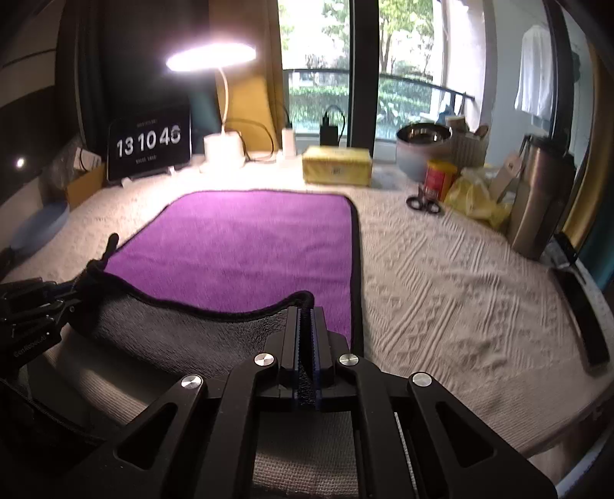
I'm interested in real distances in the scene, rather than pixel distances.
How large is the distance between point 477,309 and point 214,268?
0.859ft

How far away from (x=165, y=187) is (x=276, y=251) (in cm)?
34.3

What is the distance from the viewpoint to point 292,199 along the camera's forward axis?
347 mm

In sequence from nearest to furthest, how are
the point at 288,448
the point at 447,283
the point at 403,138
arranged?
the point at 288,448 → the point at 447,283 → the point at 403,138

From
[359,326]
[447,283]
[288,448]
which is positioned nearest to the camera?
[288,448]

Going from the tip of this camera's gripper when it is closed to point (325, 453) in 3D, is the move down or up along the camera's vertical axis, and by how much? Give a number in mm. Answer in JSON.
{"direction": "down", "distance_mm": 81}

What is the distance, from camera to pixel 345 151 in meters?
0.413

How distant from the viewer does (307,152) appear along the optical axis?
15.66 inches

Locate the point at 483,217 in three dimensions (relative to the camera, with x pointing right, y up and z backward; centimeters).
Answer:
(27.4, 5.1, -28.1)

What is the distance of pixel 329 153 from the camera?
395mm

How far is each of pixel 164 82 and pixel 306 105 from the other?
179.1cm

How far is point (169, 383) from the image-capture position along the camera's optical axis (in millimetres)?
127

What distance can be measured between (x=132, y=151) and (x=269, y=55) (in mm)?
410

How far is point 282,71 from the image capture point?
1.390ft

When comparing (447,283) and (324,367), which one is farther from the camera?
(447,283)

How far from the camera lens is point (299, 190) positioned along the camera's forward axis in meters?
0.386

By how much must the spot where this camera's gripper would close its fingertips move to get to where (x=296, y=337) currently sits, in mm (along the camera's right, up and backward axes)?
(-4, 1, 37)

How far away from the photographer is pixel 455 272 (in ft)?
0.710

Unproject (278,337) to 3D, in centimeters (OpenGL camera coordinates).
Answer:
(-1.0, -3.7, -9.5)

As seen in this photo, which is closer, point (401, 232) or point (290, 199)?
point (401, 232)

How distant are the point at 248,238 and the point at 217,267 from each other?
0.180ft

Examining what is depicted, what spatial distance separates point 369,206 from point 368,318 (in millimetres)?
200

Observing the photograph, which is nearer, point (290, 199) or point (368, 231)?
point (368, 231)

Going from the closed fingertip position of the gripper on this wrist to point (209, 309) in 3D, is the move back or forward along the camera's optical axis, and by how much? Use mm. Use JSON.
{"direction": "forward", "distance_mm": 56}

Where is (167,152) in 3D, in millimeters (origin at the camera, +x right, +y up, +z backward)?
(-339, 244, -482)

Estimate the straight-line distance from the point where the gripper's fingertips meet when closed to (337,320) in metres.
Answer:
0.055

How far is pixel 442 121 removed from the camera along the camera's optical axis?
1.315 ft
